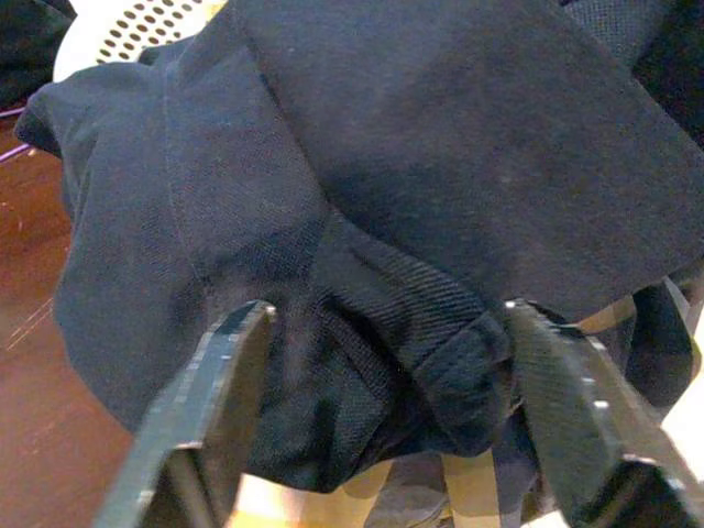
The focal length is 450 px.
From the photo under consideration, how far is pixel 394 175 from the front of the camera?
4.56 inches

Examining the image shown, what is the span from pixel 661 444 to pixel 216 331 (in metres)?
0.077

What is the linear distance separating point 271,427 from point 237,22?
0.443 ft

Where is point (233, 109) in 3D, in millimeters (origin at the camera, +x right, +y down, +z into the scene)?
(-40, -50, 147)

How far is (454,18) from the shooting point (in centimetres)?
11.7

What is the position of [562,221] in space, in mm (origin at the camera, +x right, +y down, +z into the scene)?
(54, -10, 116)

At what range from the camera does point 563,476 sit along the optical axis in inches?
3.09

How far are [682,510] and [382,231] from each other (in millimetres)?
80

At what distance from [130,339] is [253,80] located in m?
0.096

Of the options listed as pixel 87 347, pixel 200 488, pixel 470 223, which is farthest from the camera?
pixel 87 347

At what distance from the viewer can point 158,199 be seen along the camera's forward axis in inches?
5.82

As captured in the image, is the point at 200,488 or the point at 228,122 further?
the point at 228,122

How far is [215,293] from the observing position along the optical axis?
13.6 centimetres

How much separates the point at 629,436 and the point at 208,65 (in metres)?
0.166

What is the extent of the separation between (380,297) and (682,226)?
3.19 inches

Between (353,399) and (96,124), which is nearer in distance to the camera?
(353,399)

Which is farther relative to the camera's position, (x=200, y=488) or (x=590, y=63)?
(x=590, y=63)

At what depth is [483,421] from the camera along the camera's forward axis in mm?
114

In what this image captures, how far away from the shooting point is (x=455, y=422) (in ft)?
0.369

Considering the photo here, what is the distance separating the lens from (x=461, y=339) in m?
0.108

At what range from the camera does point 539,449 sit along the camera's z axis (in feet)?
0.290

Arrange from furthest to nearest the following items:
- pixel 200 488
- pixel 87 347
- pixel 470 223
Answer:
pixel 87 347, pixel 470 223, pixel 200 488

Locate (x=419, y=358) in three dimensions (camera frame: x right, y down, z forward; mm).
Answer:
(16, 24, 110)
